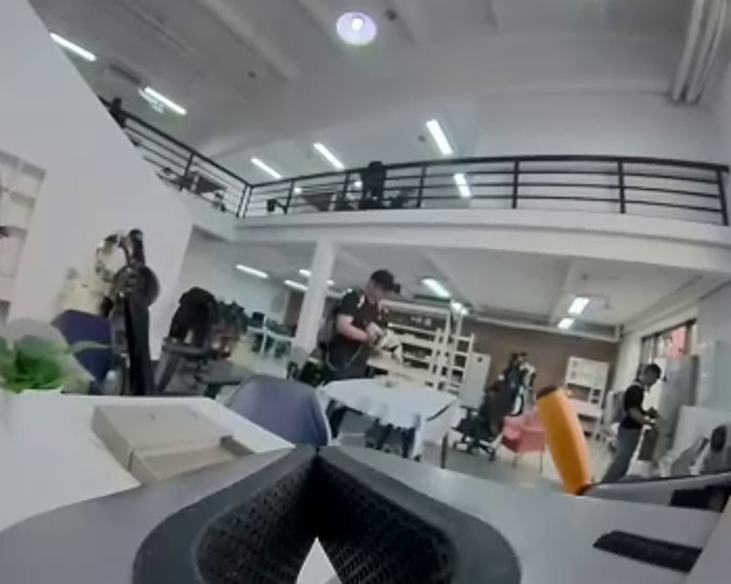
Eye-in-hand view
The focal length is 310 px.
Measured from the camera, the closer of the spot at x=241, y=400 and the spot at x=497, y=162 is the spot at x=241, y=400.
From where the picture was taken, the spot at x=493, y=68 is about 14.1 feet away.
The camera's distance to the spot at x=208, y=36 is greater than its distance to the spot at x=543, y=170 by 2.0 feet.
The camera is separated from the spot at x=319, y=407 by 4.0 feet.
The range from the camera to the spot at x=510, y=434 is 14.2 feet.
